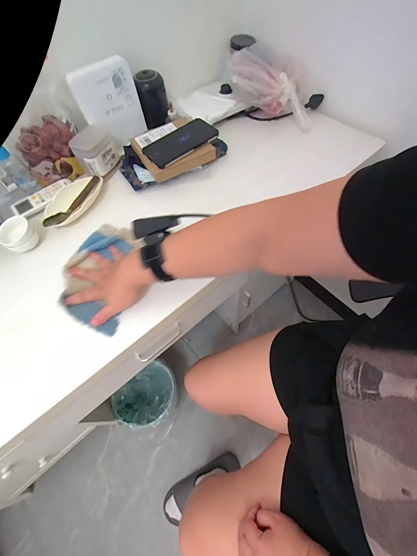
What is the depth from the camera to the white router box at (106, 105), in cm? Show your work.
Edges: (95, 62), (125, 144)
Real size across the view ~ 19.4 cm
Size in pixels = sqrt((125 - 95)**2 + (144 - 62)**2) = 87 px
Focal length ~ 240 px
Depth = focal length * real size / size in pixels = 240 * 19.4 / 87 = 53.5 cm
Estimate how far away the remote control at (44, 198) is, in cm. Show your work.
Edges: (13, 213), (71, 183)
Real size across the view ~ 14.0 cm
Size in pixels = sqrt((71 - 13)**2 + (213 - 183)**2) = 65 px
Depth = focal length * real size / size in pixels = 240 * 14.0 / 65 = 51.7 cm
